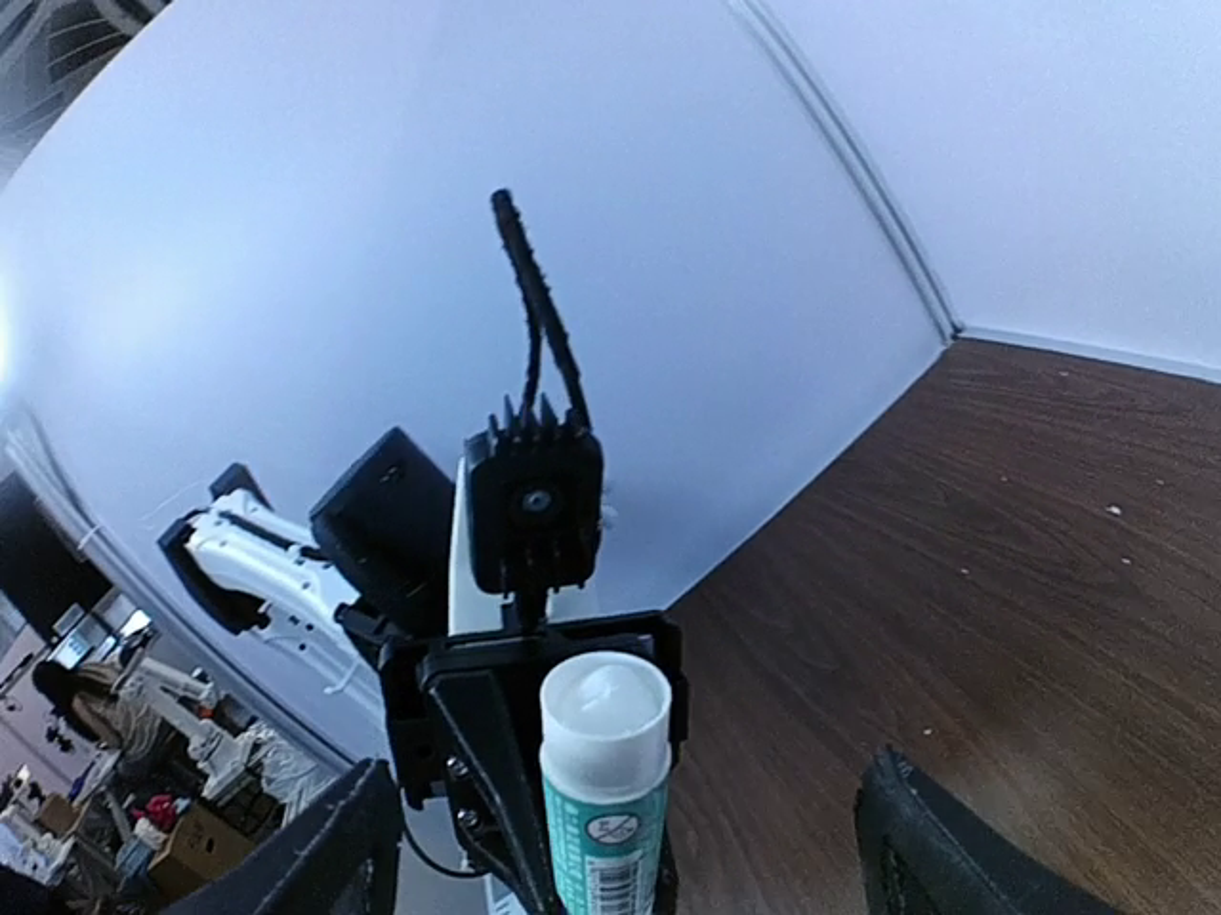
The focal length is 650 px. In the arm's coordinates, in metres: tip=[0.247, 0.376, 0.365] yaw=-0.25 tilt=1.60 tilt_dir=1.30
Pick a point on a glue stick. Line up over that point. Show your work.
Glue stick: at (603, 700)
Spot straight below the gripper: (629, 799)
Gap right in the picture ≈ 0.003 m
Gap up in the picture ≈ 0.013 m
Picture right, in the arm's axes = (cos(yaw), sin(yaw)) = (cos(-0.25), sin(-0.25)) = (0.969, -0.247)
Picture up, in the arm's axes = (-sin(yaw), cos(yaw)) = (0.247, 0.969)
Move = gap right · picture right + gap up · picture up = 0.003 · (0.969, -0.247) + 0.013 · (0.247, 0.969) = (0.006, 0.012) m
Goal = tip + move = (0.247, 0.376) + (0.006, 0.012) = (0.253, 0.388) m
Length of the move = √(0.006² + 0.012²) = 0.013 m
Already lined up (within 0.02 m)? 0.013 < 0.02, so yes
